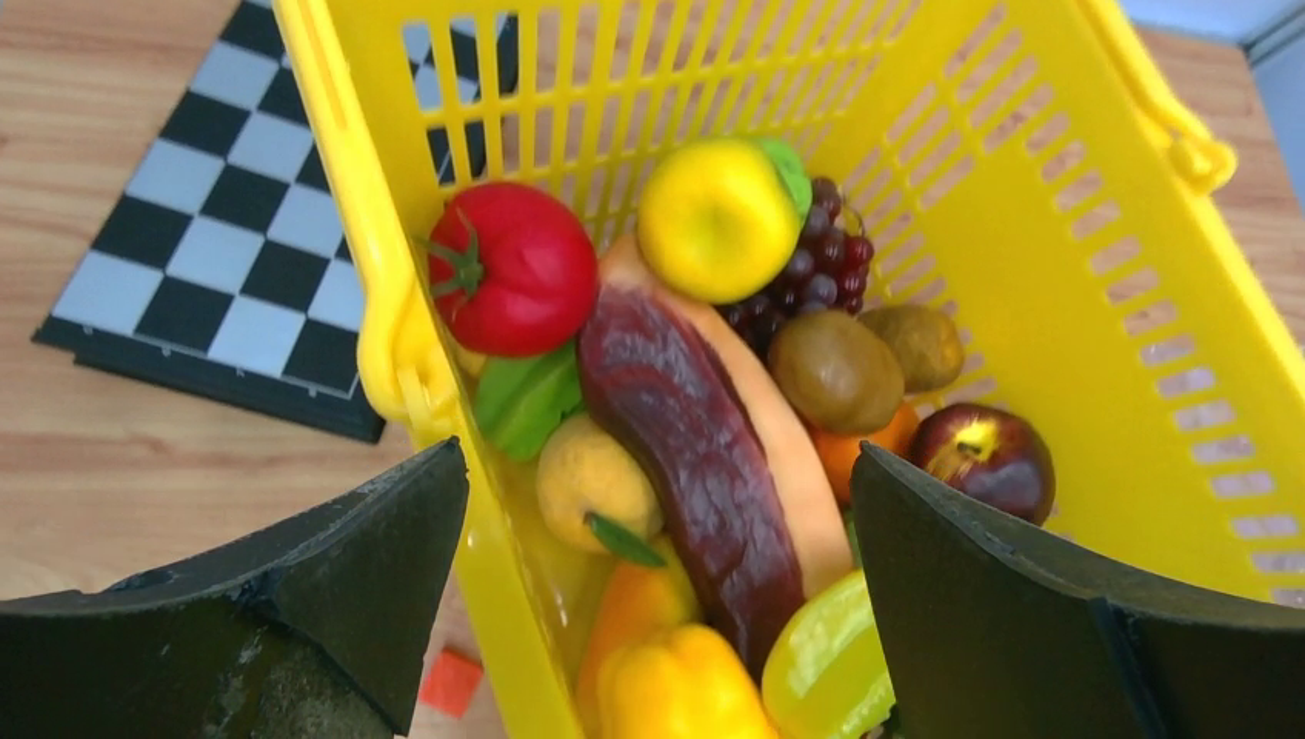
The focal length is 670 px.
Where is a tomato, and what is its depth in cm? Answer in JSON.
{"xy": [514, 260], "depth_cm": 28.7}
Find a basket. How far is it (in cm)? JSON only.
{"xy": [1017, 153], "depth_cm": 31.8}
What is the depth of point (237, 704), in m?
0.07
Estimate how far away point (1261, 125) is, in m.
0.71
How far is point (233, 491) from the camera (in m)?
0.35
